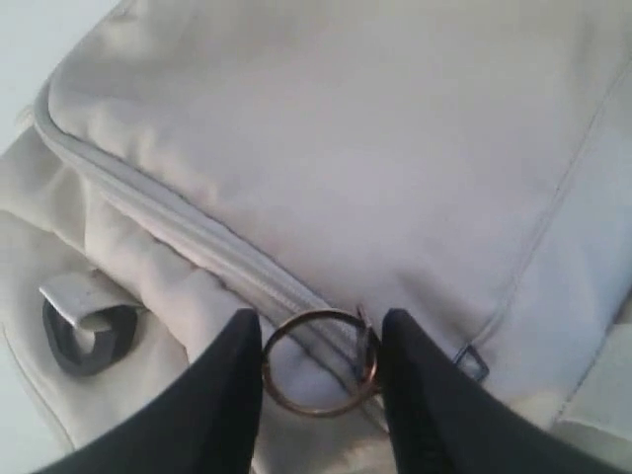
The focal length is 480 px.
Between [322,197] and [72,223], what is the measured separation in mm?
112

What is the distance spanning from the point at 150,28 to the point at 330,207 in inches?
4.77

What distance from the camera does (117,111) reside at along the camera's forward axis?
21.8 centimetres

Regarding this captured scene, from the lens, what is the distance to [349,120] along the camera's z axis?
22.3 cm

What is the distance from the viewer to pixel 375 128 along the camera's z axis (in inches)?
8.69

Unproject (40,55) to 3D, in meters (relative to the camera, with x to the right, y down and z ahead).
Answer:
(-0.244, -0.142, 0.439)

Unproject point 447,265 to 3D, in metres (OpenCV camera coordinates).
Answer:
(0.053, 0.020, 0.194)

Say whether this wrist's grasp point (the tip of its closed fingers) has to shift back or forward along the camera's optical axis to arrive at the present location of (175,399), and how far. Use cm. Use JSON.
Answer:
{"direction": "back", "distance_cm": 4.3}

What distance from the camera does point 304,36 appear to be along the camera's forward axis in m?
0.243

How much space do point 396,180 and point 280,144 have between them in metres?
0.054

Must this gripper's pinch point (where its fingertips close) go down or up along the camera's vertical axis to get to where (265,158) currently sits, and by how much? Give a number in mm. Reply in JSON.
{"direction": "up", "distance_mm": 57}

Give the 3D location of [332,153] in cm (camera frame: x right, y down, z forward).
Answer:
(0.8, -2.7, 21.6)

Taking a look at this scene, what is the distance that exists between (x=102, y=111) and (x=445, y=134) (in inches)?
6.05

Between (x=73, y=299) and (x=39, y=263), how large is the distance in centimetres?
3.1

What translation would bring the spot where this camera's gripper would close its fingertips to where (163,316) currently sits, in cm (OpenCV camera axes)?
(-6.3, 0.9, 7.8)

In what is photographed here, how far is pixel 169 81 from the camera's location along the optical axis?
9.06 inches

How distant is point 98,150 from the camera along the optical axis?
21.5cm

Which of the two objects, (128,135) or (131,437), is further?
(128,135)

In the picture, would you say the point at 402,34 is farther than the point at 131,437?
Yes

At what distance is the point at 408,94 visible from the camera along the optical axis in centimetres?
22.9

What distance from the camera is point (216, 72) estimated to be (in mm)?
235

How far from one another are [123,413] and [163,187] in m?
0.091

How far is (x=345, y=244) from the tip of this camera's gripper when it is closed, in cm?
8.2

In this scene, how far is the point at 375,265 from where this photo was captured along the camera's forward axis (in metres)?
0.195
